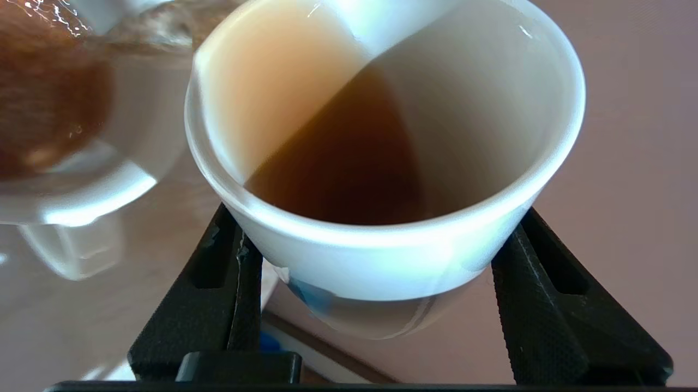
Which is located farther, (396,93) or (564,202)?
(564,202)

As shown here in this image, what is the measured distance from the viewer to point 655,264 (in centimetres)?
26.3

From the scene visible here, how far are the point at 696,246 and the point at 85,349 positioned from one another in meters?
0.400

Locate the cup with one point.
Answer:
(381, 255)

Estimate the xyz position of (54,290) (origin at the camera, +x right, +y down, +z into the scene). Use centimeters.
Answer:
(-15.3, 4.8, 17.9)

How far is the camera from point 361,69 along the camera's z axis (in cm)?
11.3

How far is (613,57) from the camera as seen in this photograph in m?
0.229

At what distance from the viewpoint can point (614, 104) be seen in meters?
0.238

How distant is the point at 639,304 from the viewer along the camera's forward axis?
28.1 cm

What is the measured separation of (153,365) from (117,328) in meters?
0.186

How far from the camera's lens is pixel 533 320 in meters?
0.078

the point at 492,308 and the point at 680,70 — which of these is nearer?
the point at 680,70

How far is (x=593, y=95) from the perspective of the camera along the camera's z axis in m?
0.243

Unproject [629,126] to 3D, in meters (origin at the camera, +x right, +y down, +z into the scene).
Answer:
(0.193, -0.049, 0.238)

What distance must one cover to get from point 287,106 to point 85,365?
0.197 m

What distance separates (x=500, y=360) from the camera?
39.4 centimetres

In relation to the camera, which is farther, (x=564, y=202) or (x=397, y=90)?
(x=564, y=202)

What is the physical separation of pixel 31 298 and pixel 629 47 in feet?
1.218
